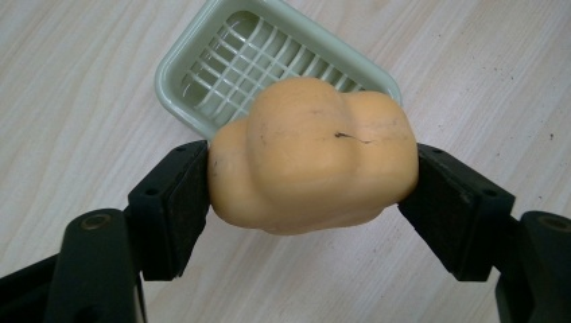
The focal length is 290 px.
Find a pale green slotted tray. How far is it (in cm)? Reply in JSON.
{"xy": [251, 43], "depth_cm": 17.6}
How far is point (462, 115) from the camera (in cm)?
19.1
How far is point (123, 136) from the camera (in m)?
0.185
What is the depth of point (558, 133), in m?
0.192
